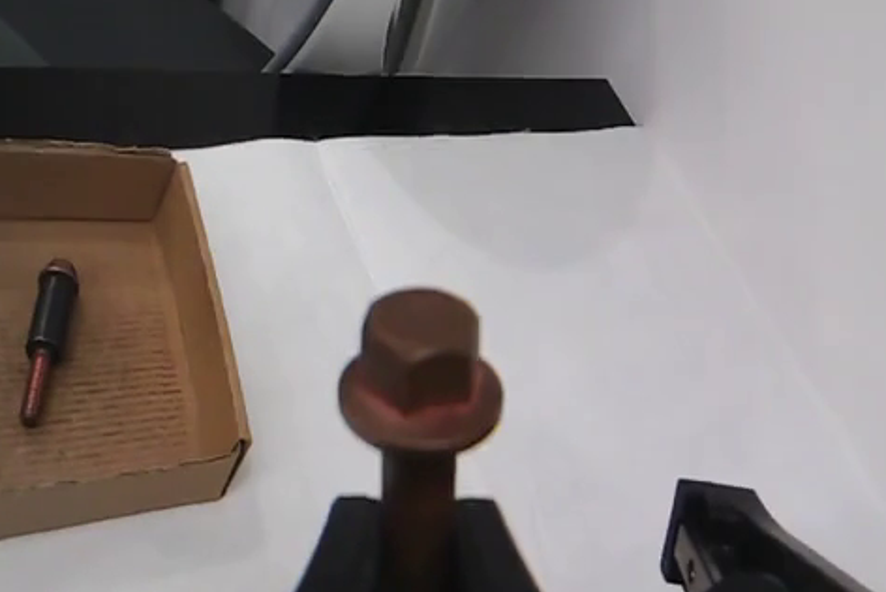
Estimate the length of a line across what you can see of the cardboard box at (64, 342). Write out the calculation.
Actual size ≈ 16.4 cm
Opposite edges: (54, 143), (73, 522)
Size in the image = √((73 - 54)² + (522 - 143)²) = 379 px
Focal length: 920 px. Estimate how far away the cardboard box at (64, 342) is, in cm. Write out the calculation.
Depth = focal length × actual size / size in the image = 920 × 16.4 / 379 = 39.8 cm
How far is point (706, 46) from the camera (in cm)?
59.9
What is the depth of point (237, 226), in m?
0.469
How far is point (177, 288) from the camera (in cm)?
42.5
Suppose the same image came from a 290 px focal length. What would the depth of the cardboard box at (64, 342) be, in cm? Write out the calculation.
Depth = focal length × actual size / size in the image = 290 × 16.4 / 379 = 12.5 cm
